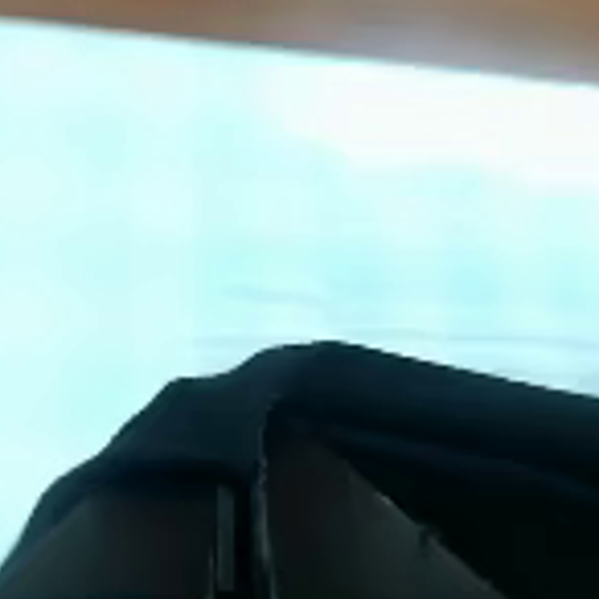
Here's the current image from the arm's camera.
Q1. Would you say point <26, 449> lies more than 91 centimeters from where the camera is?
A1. nope

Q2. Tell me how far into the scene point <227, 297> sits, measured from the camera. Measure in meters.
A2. It's roughly 0.557 meters from the lens.

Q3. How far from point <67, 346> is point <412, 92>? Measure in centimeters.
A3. About 29.0 centimeters.

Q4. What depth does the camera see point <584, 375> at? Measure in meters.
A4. Somewhere near 0.607 meters.

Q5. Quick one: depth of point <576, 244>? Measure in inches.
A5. The camera is 25.3 inches from point <576, 244>.

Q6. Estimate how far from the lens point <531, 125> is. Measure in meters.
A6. Somewhere near 0.674 meters.

